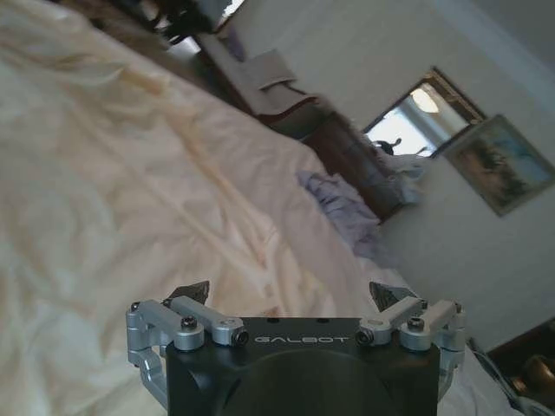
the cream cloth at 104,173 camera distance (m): 0.48
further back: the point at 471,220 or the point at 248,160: point at 471,220
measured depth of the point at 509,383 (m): 2.04
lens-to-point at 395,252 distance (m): 3.57
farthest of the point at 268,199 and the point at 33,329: point at 268,199
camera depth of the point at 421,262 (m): 3.48
